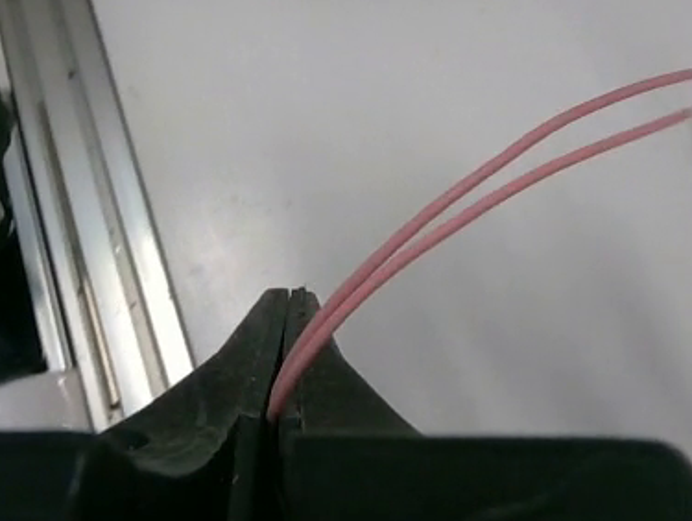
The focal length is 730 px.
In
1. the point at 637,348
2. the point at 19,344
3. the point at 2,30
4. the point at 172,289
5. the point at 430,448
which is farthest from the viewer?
the point at 2,30

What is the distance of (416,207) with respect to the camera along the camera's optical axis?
50.0 centimetres

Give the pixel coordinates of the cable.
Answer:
(501,159)

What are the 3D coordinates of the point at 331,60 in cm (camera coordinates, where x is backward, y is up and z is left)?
(-54.0, 15.1, 1.1)

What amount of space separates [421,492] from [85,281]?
0.447m

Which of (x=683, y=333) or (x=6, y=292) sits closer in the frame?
(x=6, y=292)

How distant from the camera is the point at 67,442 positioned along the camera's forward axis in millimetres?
34

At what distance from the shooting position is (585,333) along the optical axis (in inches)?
18.95

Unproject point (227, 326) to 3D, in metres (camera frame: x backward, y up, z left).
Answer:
(-0.447, -0.040, 0.073)

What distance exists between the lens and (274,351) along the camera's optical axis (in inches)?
4.20

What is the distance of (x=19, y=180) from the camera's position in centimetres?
46.3

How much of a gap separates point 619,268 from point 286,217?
0.230m

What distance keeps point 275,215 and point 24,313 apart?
0.167 m

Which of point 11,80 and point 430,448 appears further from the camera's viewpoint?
point 11,80

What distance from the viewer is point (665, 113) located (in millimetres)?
567

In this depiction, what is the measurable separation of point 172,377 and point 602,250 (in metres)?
0.301

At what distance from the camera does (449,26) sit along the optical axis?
570 millimetres

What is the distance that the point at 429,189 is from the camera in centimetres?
50.7
